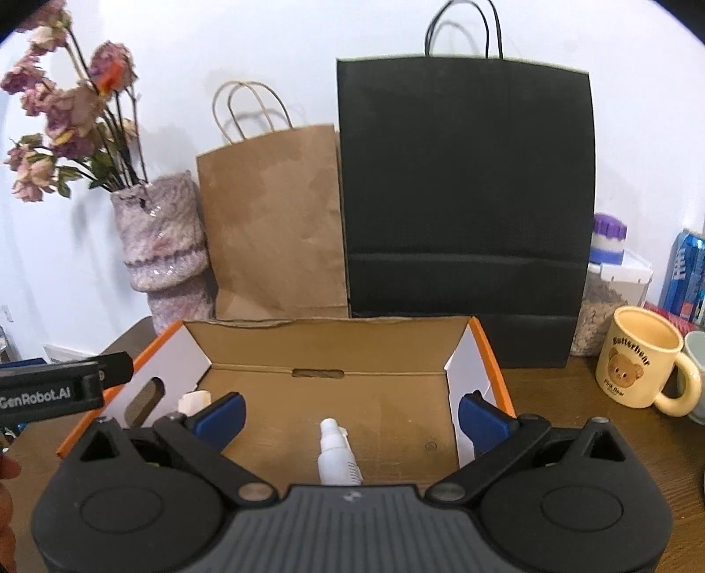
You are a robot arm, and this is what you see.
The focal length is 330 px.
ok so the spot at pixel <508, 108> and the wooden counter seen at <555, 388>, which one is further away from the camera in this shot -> The wooden counter seen at <555, 388> is further away.
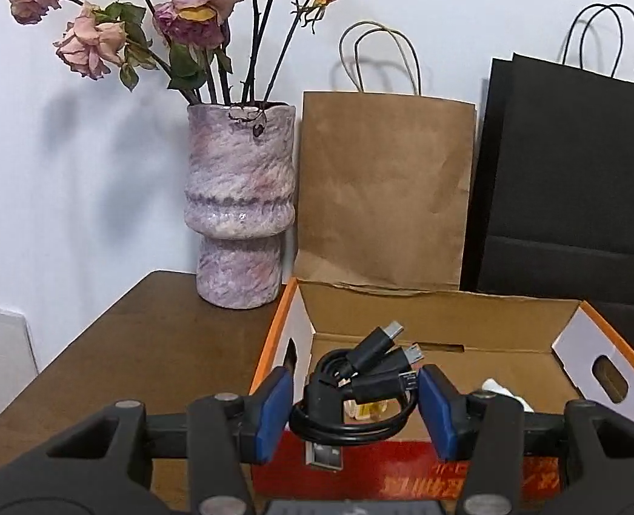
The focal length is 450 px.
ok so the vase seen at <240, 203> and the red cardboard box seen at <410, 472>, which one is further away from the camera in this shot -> The vase is further away.
